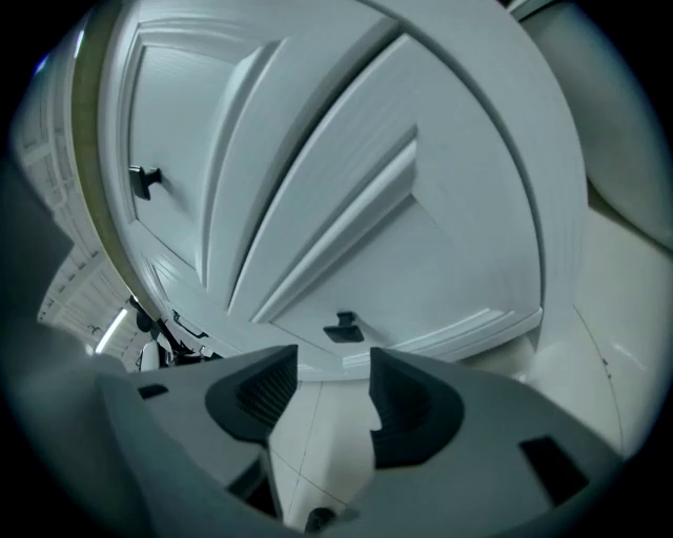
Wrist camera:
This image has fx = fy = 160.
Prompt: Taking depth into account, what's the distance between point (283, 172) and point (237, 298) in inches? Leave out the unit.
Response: 5.7

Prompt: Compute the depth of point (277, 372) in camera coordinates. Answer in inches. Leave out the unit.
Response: 2.7

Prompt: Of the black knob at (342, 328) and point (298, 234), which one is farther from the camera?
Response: black knob at (342, 328)

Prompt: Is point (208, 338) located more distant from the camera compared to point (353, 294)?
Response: Yep

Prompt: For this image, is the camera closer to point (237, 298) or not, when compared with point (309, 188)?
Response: Nope

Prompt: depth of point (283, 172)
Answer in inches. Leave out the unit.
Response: 2.8

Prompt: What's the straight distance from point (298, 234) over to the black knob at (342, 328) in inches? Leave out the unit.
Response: 3.5

